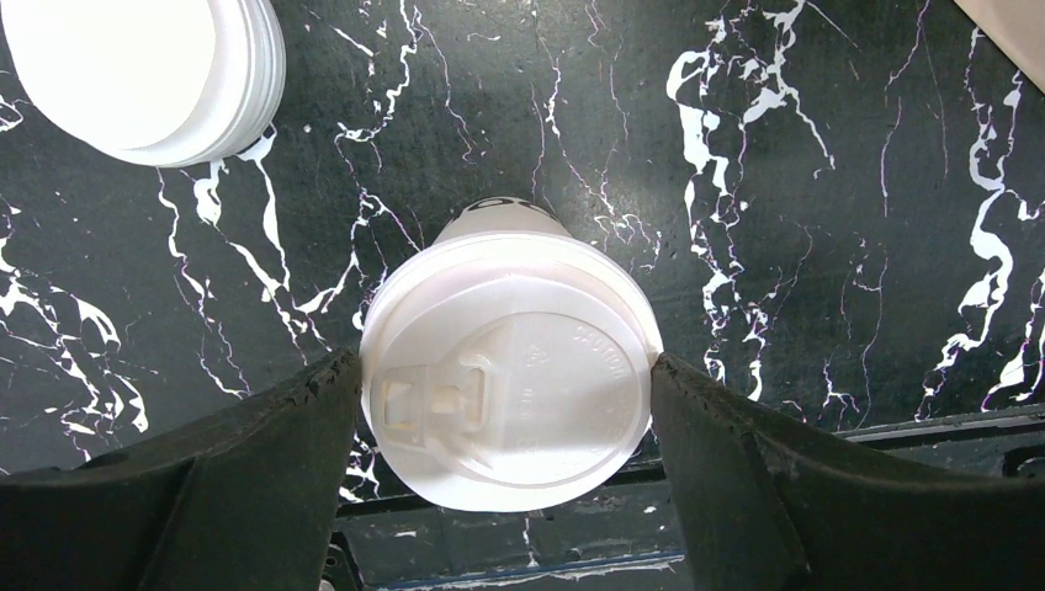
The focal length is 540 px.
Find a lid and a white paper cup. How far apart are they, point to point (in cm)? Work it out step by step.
Lid: pixel (113, 56), depth: about 18.1 cm
White paper cup: pixel (509, 350), depth: about 13.9 cm
Gap in the image plane: about 16.8 cm
Depth gap = 18.1 - 13.9 = 4.2 cm
Total distance = sqrt(gap in the image plane^2 + depth gap^2) = sqrt(16.8^2 + 4.2^2) = 17.3 cm
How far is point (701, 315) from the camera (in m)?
0.272
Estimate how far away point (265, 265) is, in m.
0.251
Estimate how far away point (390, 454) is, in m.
0.150
